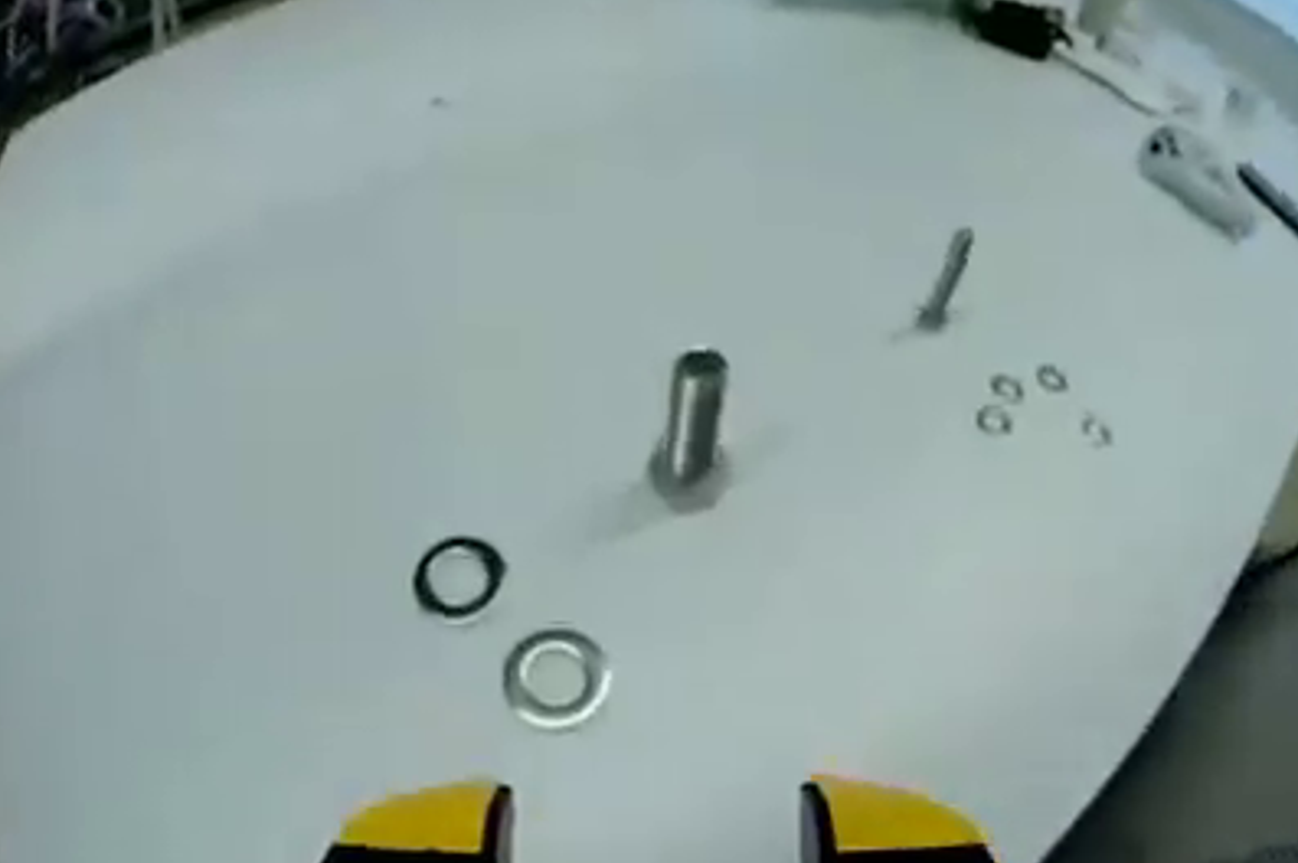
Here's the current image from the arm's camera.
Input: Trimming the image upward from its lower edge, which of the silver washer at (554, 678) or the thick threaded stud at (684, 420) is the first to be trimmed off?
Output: the silver washer
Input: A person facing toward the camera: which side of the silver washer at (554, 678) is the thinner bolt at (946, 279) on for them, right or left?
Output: left
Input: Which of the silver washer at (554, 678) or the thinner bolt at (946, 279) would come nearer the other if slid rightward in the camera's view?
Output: the silver washer
